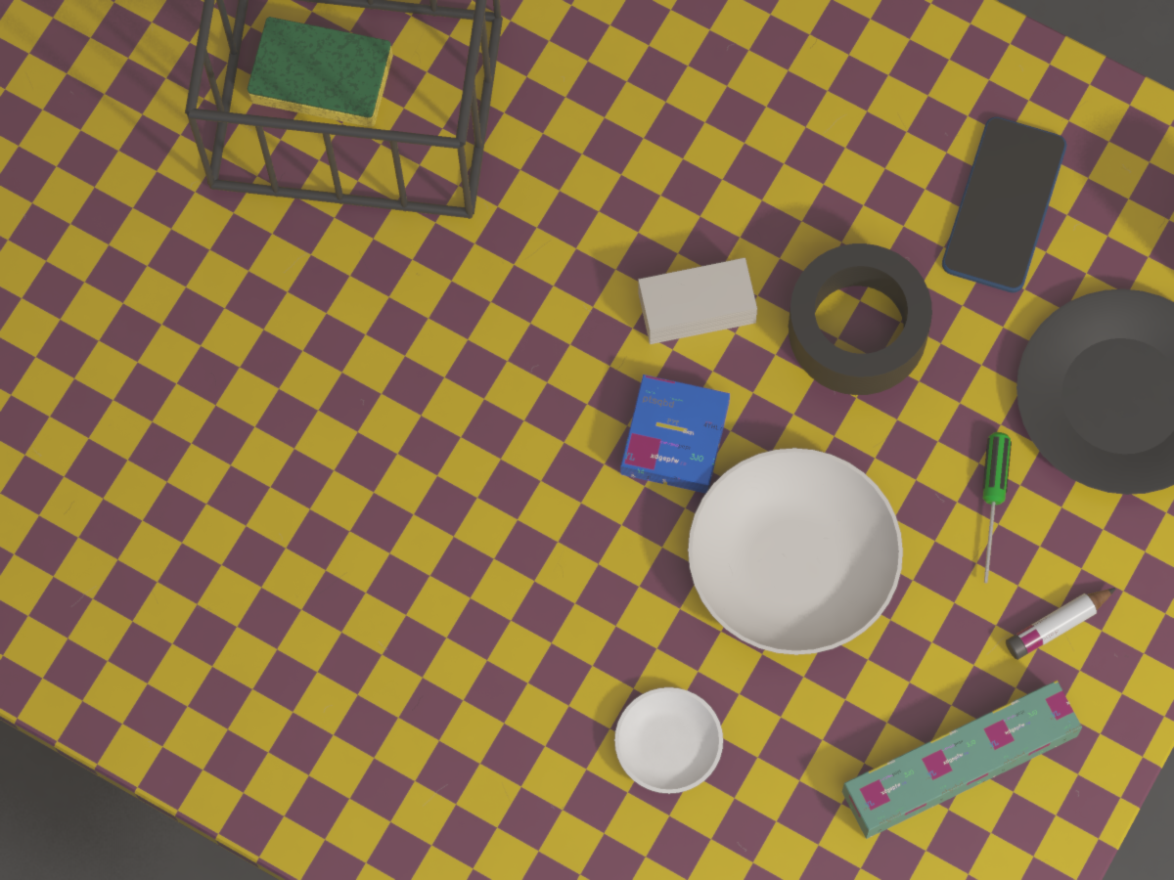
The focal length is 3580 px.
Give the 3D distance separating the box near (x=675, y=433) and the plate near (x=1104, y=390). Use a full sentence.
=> In the real scene, the box near (x=675, y=433) and the plate near (x=1104, y=390) are separated by 36 cm, point to point.
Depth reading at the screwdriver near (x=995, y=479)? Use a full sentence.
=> Along the camera's viewing axis, the screwdriver near (x=995, y=479) is 290 cm out.
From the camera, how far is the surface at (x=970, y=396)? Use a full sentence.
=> The surface at (x=970, y=396) lies at roughly 294 cm from the camera.
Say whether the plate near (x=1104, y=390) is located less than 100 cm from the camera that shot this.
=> No.
